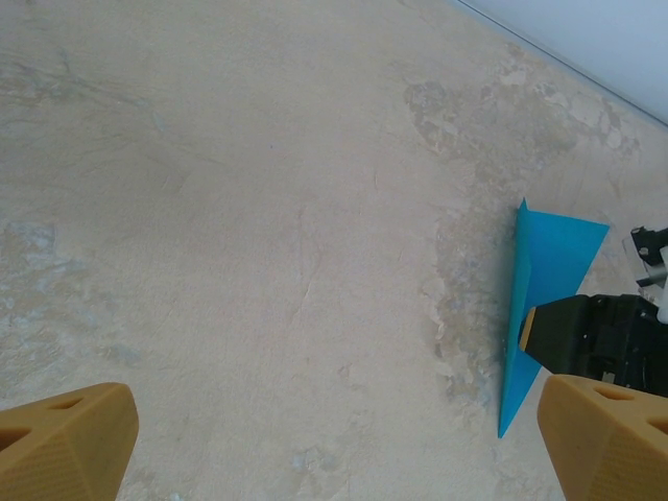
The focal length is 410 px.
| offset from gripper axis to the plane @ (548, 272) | Right: 19 centimeters and down: 11 centimeters. |
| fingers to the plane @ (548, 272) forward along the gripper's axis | 25 centimeters. |
